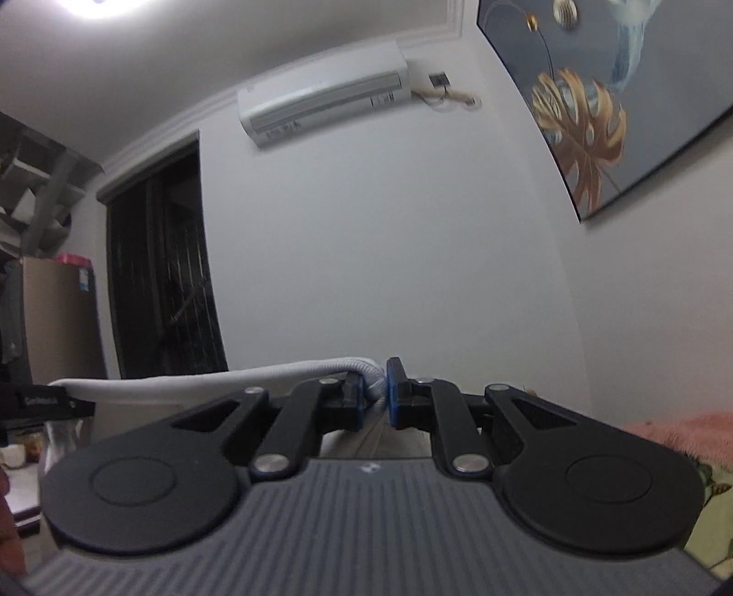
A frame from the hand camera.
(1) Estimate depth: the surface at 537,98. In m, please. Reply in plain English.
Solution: In this image, the depth of the surface at 537,98 is roughly 1.01 m.
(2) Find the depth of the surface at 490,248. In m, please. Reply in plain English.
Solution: The surface at 490,248 is at a depth of 1.34 m.
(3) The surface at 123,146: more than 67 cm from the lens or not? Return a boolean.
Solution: True
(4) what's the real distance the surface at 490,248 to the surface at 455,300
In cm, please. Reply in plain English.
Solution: The Euclidean distance from the surface at 490,248 to the surface at 455,300 measures 26 cm.
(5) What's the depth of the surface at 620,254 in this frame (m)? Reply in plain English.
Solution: The surface at 620,254 appears at a camera distance of 0.83 m.
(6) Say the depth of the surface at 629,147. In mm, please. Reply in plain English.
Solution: Looking through the camera, the surface at 629,147 is about 620 mm away.
